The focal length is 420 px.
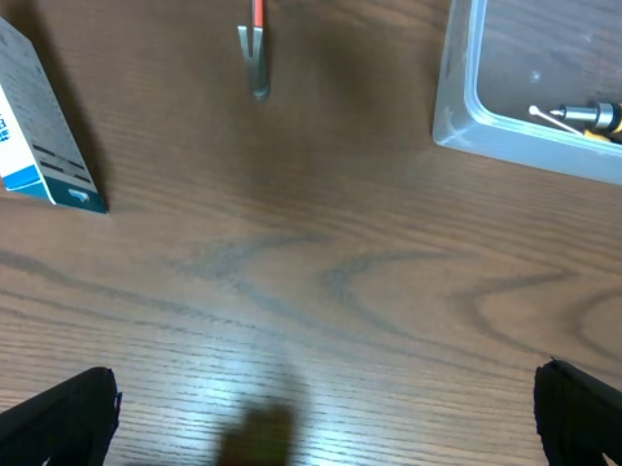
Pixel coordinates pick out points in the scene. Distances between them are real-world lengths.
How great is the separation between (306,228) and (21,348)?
0.225m

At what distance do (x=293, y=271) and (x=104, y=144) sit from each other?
0.174 meters

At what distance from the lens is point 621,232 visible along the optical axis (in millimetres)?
353

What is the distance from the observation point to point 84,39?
1.084 ft

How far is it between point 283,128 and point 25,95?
0.174 metres

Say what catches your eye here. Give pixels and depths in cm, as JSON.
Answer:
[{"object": "small blue-and-white cardboard box", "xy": [22, 123], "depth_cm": 25.9}]

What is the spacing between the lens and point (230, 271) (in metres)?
0.326

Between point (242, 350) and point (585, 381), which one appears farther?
point (242, 350)

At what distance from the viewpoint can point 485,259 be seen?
342 millimetres

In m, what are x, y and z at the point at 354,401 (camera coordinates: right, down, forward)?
(0.034, 0.132, 0.326)

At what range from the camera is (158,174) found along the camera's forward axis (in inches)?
12.88

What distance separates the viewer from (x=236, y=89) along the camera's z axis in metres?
0.337

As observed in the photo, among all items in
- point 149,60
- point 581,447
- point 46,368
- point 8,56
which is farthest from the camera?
point 149,60

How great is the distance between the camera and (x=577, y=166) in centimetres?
32.2

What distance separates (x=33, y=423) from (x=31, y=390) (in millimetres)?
293

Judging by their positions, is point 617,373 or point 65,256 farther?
point 617,373

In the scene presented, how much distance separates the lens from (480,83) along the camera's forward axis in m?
0.353

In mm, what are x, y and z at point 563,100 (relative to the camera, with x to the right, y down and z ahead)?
(221, -117, 358)
